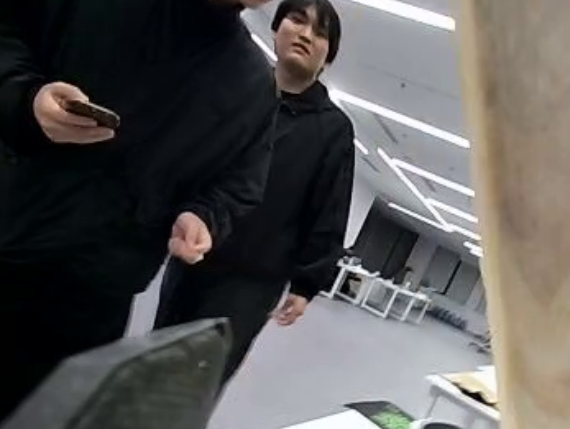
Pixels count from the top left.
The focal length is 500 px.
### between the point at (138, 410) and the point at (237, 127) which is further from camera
The point at (237, 127).

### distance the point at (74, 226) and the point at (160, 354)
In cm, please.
96.8 cm.

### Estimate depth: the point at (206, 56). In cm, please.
102.7 cm.

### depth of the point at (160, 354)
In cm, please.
7.4 cm.

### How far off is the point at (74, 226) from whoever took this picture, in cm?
97.7 cm.

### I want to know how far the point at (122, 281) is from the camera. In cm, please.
104.8 cm.

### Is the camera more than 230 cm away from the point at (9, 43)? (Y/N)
N.

